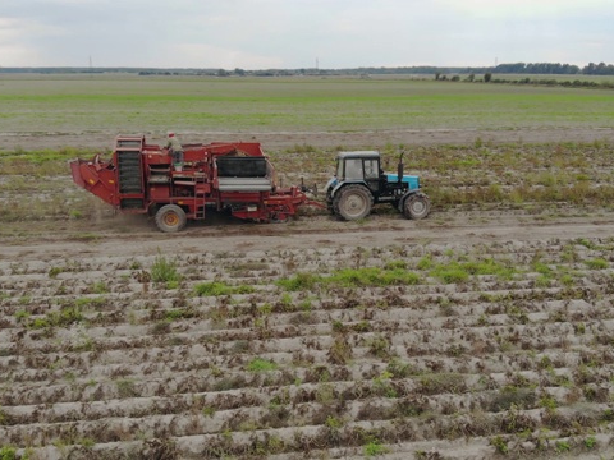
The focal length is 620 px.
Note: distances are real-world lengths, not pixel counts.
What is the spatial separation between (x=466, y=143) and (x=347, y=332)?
22.9 metres

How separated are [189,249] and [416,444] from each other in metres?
7.89

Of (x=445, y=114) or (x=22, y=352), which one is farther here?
(x=445, y=114)

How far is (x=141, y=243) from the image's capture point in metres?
14.2

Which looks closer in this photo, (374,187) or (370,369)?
(370,369)

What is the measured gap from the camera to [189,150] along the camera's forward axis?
15303 millimetres

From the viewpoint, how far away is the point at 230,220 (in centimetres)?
1619

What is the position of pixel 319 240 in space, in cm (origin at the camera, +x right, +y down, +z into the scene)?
(28, 25, 1450)

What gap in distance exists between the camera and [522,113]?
49.2 meters

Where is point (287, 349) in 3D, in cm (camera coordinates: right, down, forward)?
(-29, 173, 904)

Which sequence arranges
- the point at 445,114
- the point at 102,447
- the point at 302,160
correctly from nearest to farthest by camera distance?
1. the point at 102,447
2. the point at 302,160
3. the point at 445,114

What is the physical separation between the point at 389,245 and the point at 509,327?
15.2ft

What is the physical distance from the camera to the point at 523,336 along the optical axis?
943 cm

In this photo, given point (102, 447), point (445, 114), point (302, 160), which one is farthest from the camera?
point (445, 114)

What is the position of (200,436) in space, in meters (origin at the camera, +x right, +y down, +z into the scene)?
(-1.22, 2.35, 7.08)

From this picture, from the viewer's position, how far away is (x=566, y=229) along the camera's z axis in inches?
609

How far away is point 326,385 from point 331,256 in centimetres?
527

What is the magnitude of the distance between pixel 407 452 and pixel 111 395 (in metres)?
3.73

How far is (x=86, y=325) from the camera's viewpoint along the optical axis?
9.67 metres

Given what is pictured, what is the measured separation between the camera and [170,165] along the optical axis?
14.9 metres

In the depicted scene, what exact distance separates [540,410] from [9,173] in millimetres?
19875

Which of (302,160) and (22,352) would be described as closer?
(22,352)

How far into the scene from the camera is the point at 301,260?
503 inches
